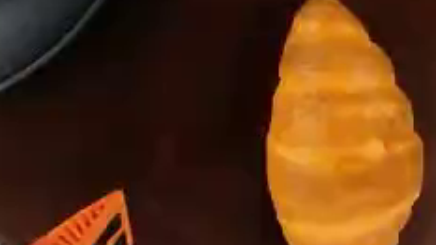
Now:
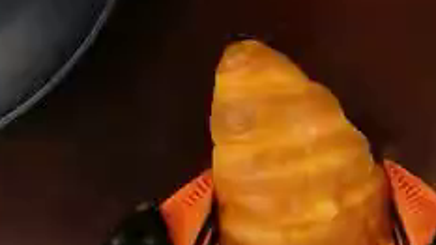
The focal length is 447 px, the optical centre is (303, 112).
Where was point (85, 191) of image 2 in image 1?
[90, 146]
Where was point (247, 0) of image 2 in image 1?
out of view
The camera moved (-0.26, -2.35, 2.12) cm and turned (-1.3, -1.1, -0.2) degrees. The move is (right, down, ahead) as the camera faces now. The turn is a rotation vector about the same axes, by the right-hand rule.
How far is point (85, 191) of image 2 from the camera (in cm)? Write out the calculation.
Same point in image 1: (90, 146)
Lens distortion: small
Corrected for the turn = (90, 146) rotated by (1.3, 1.1, 0.2) degrees = (101, 135)
Disparity in y = 135 - 191 = -56 px
Pixels from centre = 135 - 112 = 23 px
Depth = (focal length * move down - pixels from centre * move ahead) / disparity = (447 * (-2.35) - 23 * 2.12) / (-56) = (-1050.45 - 48.76) / (-56) = -1099.21 / (-56) = 19.6 cm
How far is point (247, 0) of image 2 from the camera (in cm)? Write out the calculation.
Same point in image 1: out of view, so can't triangulate
Depth by eye ≈ 18.0 cm
